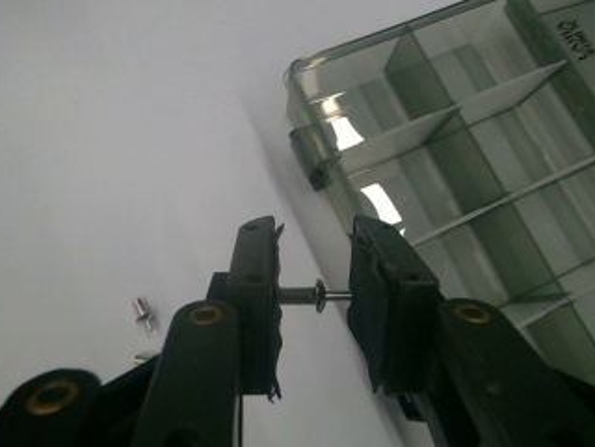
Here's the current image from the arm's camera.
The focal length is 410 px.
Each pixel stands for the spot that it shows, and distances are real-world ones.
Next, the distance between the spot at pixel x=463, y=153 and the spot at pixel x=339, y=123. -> 2.6 inches
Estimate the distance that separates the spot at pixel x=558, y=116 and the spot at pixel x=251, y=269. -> They're about 8.9 inches apart.
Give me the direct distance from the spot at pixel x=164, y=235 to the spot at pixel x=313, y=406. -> approx 4.4 inches
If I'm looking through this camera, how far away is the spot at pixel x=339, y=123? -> It's about 8.9 inches away.
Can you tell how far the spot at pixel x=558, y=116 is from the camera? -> 9.1 inches from the camera.
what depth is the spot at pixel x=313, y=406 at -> 7.5 inches.
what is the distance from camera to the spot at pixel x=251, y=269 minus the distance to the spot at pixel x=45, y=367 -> Close to -4.0 inches.
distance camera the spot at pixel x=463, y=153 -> About 7.9 inches.
